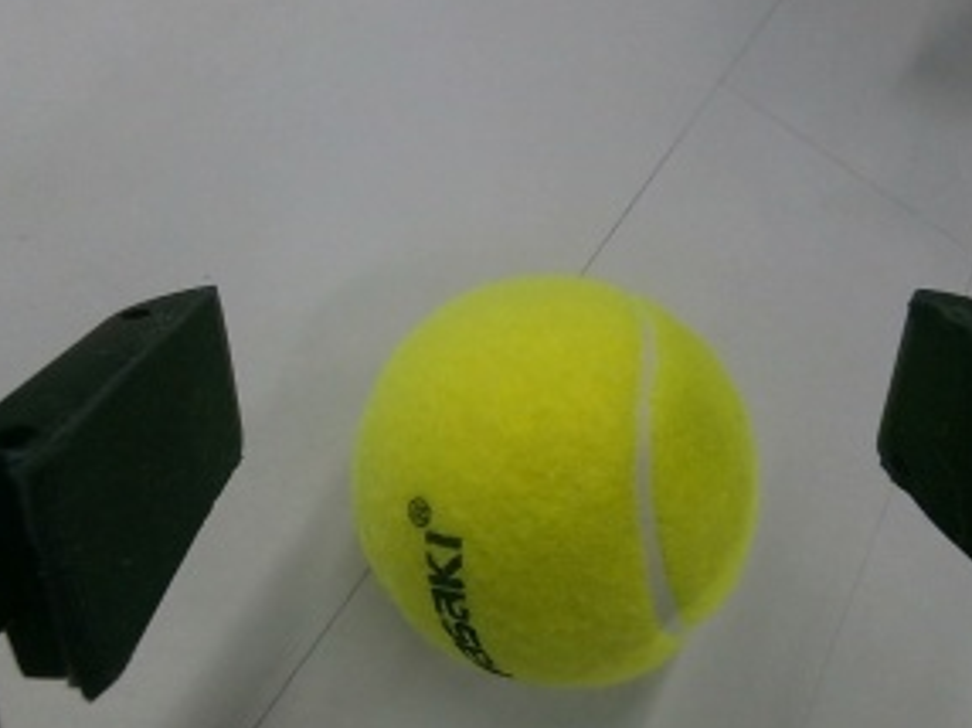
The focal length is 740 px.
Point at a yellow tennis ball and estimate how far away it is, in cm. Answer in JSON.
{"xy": [559, 481], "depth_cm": 9.4}
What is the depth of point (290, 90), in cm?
18.3
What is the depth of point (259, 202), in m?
0.169
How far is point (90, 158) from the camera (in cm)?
16.4
